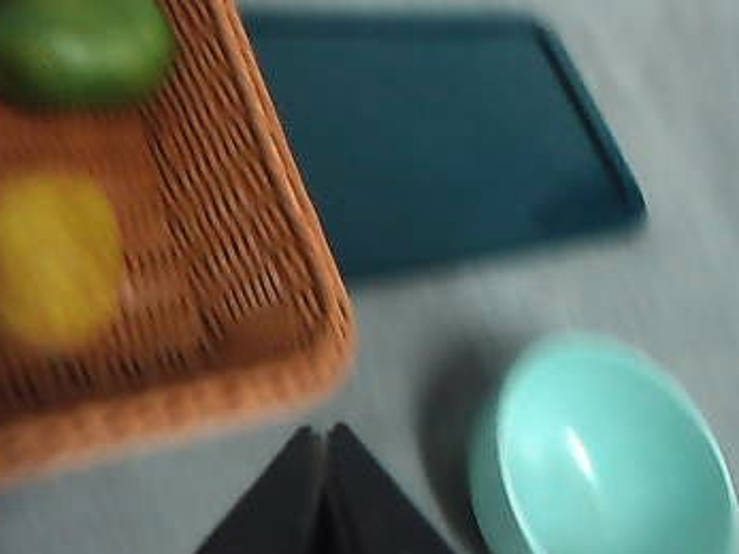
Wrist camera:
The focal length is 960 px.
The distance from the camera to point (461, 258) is 19.2 in.
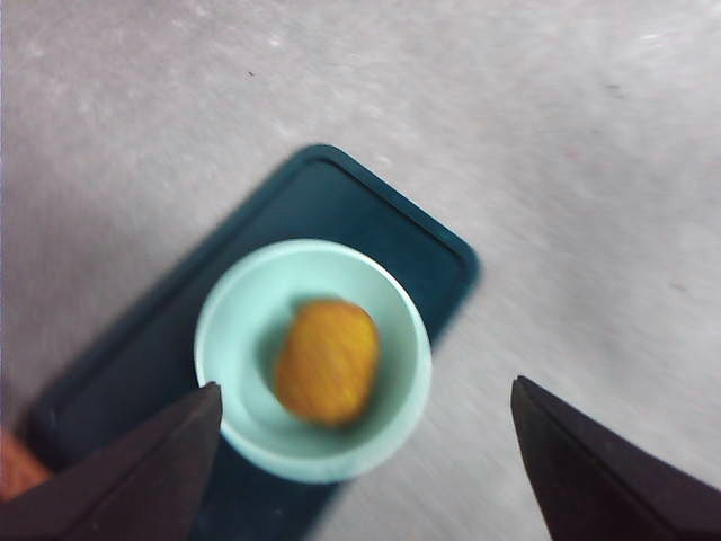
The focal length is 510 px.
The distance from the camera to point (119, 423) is 11.4 in.
